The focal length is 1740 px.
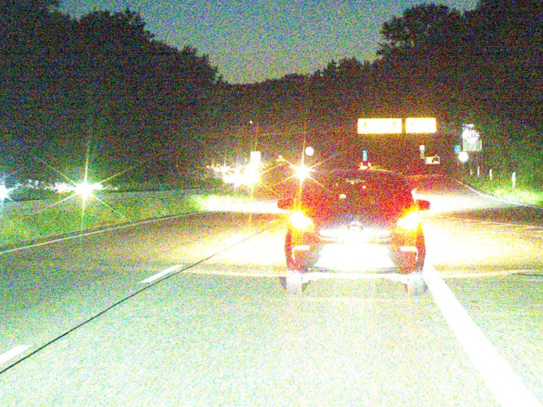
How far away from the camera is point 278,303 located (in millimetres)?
19327

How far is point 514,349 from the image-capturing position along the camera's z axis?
14.6 m

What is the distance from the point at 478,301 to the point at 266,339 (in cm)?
510

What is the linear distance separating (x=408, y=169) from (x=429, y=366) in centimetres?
564

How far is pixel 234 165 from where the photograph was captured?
257 ft

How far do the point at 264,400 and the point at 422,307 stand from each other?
7.73m

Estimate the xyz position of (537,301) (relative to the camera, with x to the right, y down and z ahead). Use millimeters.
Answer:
(3043, 1116, 19784)

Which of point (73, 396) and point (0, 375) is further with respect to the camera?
point (0, 375)

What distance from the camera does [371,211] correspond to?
19.0 m

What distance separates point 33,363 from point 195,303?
20.1 ft

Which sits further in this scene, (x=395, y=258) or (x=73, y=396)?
(x=395, y=258)

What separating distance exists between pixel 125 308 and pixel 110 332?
2568 millimetres

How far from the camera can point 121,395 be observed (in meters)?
11.6

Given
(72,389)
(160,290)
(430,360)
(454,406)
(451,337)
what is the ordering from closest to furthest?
(454,406), (72,389), (430,360), (451,337), (160,290)

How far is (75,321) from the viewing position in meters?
17.0

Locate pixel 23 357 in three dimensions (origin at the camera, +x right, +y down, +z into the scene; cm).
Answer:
(-195, 121, 1375)

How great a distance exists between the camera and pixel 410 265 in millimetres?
18784

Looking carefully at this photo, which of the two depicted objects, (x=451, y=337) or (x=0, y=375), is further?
(x=451, y=337)

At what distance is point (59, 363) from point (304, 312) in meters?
5.04

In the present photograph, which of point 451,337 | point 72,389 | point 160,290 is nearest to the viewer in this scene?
point 72,389

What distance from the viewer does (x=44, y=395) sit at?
11594 millimetres

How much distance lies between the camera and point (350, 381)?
1241cm

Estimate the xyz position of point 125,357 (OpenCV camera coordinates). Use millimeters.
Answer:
(-1158, 1212, 13836)
